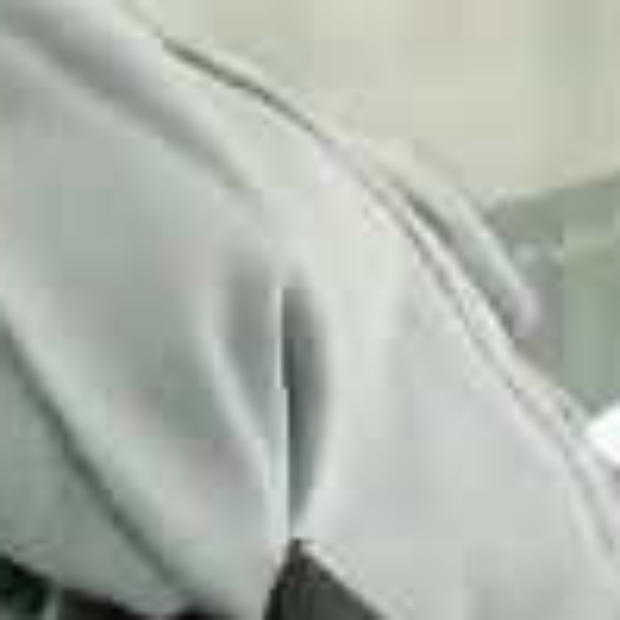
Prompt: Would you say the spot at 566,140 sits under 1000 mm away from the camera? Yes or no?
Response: Yes

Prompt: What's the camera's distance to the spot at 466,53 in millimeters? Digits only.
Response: 423

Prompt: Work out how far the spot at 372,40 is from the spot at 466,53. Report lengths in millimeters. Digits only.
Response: 49

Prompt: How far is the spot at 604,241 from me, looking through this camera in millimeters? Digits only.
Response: 508

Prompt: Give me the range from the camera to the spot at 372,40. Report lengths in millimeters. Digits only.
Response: 383

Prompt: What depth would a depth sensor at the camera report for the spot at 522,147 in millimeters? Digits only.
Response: 454

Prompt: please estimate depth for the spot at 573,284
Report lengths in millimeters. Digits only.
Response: 487

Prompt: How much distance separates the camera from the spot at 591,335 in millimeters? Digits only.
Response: 501

